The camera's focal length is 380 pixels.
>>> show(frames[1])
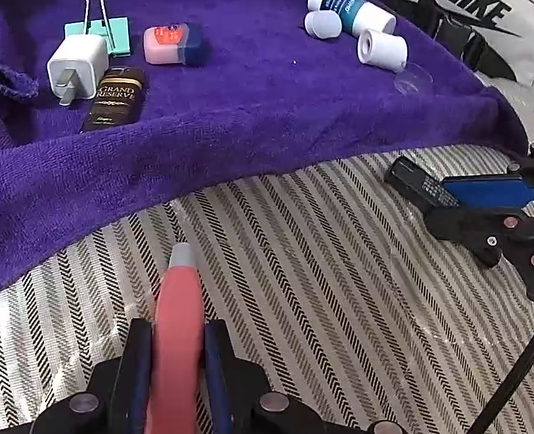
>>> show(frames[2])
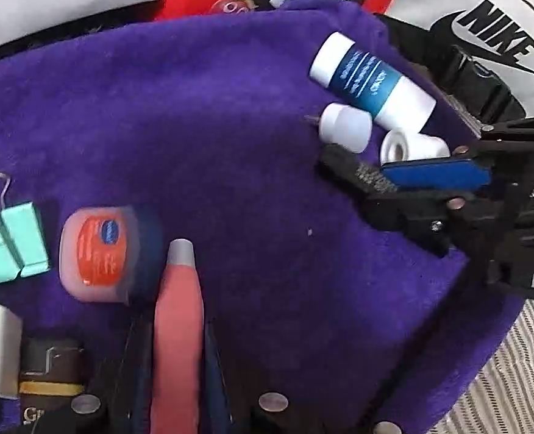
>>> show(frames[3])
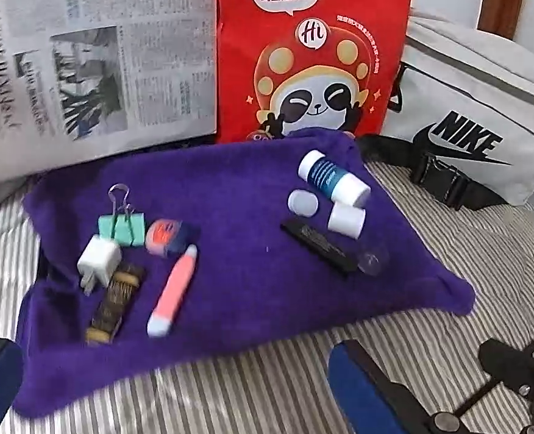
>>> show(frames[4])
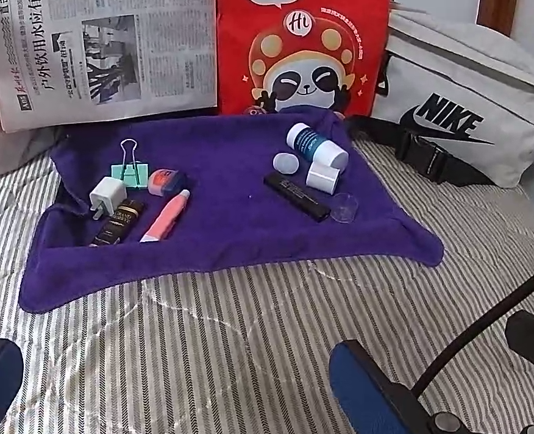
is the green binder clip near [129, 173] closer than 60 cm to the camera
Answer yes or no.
Yes.
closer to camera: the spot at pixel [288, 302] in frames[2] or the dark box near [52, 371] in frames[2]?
The dark box near [52, 371] in frames[2].
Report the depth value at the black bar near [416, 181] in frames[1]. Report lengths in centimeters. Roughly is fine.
Roughly 19 cm.
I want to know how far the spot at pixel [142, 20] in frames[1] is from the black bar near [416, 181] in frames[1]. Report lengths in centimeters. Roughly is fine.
Roughly 22 cm.
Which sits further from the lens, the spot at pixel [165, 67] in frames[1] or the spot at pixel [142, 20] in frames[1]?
The spot at pixel [142, 20] in frames[1].
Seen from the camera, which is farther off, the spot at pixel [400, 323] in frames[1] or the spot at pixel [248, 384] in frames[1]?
The spot at pixel [400, 323] in frames[1].
